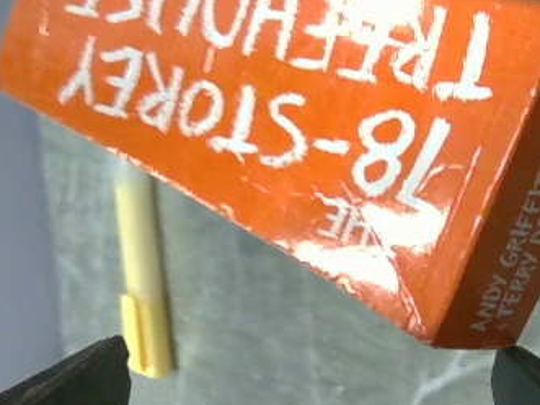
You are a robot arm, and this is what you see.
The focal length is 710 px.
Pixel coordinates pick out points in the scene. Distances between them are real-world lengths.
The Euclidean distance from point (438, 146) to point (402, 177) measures 1 cm.
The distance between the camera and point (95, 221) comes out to 43 cm.
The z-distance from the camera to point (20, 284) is 55 cm.
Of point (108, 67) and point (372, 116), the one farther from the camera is point (108, 67).
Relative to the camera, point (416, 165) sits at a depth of 13 cm.
